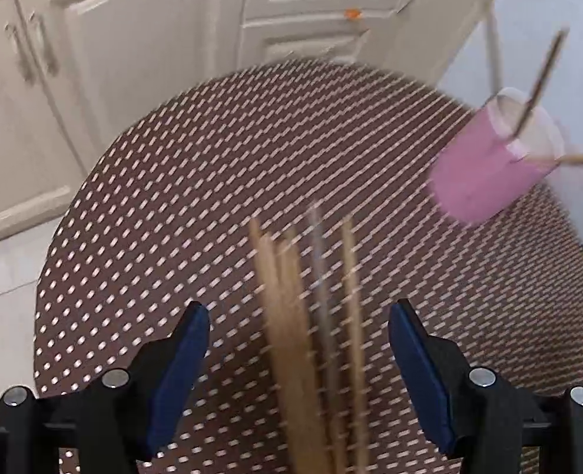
The brown dotted tablecloth at (x=178, y=204) appears at a camera distance of 267mm.
Of pixel (x=317, y=204) and pixel (x=384, y=22), nearest the camera position is pixel (x=317, y=204).
Relative to the camera, pixel (x=364, y=340) sits at a depth of 252mm.
